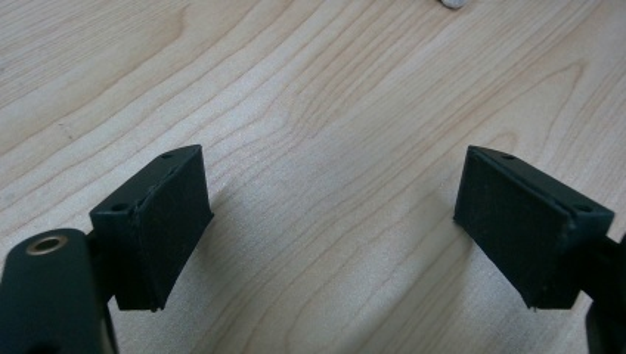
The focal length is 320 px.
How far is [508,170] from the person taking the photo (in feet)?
0.232

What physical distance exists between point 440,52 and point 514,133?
0.043 m

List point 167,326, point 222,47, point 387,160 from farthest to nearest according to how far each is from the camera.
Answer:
1. point 222,47
2. point 387,160
3. point 167,326

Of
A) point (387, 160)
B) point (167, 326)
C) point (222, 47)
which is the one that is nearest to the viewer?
point (167, 326)

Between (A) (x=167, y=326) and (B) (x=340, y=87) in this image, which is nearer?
(A) (x=167, y=326)

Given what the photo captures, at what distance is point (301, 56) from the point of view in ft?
0.413

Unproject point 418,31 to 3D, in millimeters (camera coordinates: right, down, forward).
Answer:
(45, -60, 132)

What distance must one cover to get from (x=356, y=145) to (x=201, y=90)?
0.061m

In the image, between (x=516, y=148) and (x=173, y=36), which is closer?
(x=516, y=148)

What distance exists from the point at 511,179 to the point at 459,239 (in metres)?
0.033

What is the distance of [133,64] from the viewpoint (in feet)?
0.406

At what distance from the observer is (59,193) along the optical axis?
101 millimetres

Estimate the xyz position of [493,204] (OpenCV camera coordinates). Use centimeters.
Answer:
(4.3, 0.7, 7.5)

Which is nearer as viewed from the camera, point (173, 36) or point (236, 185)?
point (236, 185)

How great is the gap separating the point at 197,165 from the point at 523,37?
13.9cm

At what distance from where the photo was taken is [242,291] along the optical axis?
0.294 ft

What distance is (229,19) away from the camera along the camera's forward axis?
0.134 meters

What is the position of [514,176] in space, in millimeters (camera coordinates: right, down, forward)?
(44, 0, 69)

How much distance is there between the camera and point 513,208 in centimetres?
6.9

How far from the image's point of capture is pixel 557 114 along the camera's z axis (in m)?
0.115

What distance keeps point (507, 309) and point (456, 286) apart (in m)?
0.014

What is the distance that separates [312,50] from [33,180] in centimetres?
10.7

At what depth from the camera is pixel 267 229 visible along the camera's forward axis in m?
0.097
